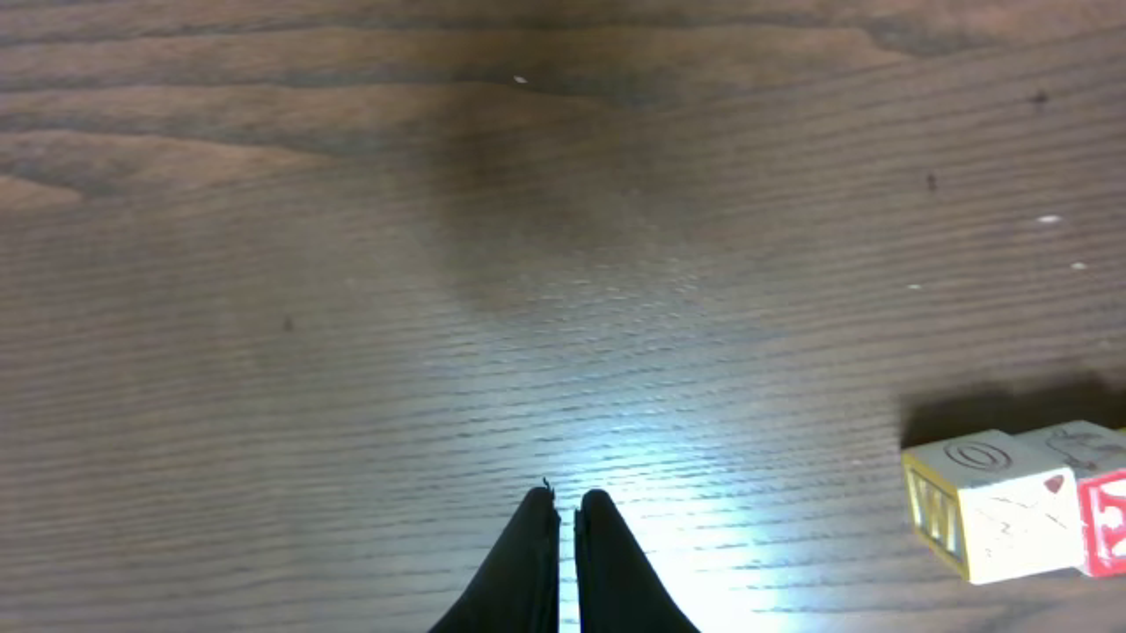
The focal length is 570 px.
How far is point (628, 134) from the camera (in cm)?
16.8
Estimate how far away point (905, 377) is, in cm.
17.8
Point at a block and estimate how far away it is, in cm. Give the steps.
Location: (991, 489)
Endpoints: (980, 432), (1008, 577)
Size in pixels = sqrt((1008 - 980)^2 + (577 - 432)^2) = 148 px
Real size: about 4.2 cm
Depth = focal length * real size / size in pixels = 570 * 4.2 / 148 = 16.2 cm
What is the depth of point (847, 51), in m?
0.164
